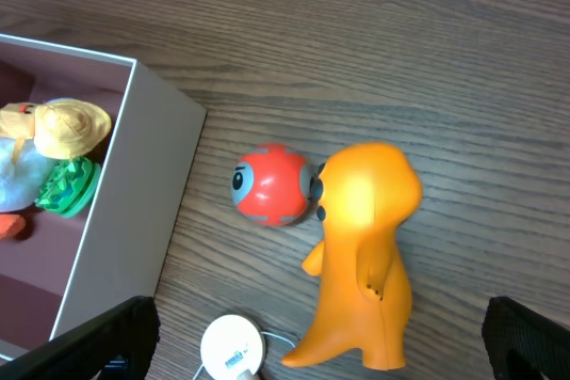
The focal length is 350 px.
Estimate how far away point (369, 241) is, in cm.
20.1
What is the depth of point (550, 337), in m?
0.068
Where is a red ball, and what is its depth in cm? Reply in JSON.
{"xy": [272, 174], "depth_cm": 22.5}
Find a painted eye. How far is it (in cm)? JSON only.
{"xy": [244, 175], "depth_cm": 22.7}
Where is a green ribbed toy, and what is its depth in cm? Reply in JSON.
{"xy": [68, 188], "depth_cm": 27.0}
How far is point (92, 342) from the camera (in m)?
0.070
